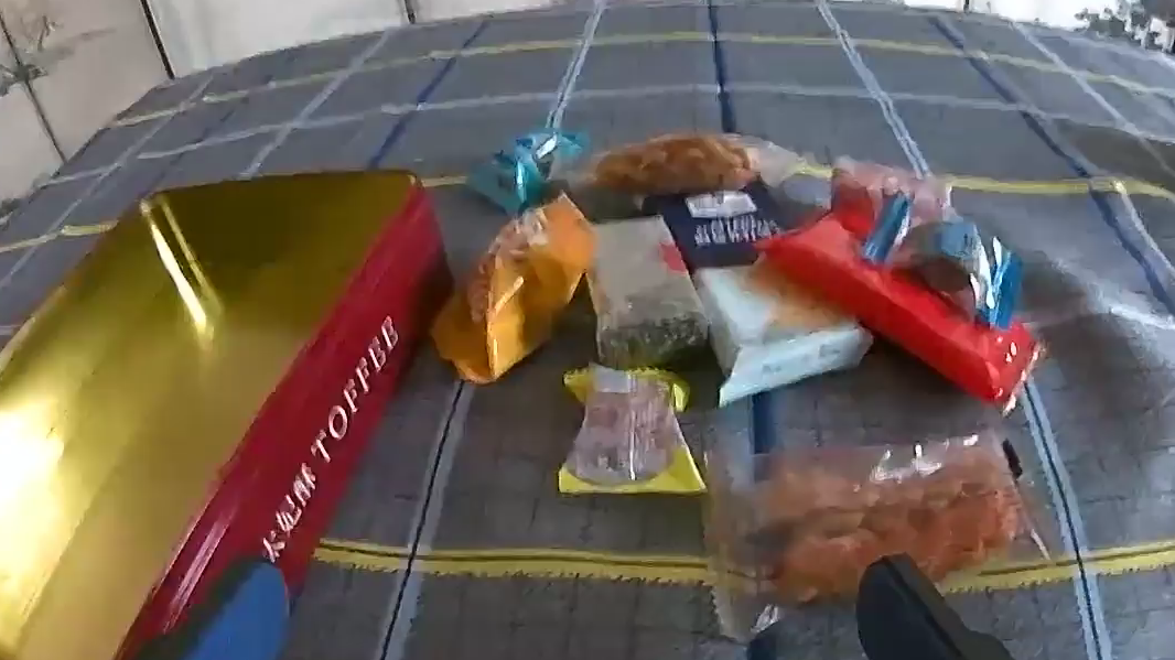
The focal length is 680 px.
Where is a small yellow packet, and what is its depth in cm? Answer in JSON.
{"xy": [517, 290], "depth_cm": 23.3}
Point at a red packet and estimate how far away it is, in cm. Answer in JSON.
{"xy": [982, 359], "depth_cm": 19.6}
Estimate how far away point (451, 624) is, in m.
0.179
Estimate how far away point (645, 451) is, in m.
0.193
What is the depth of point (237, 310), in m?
0.300
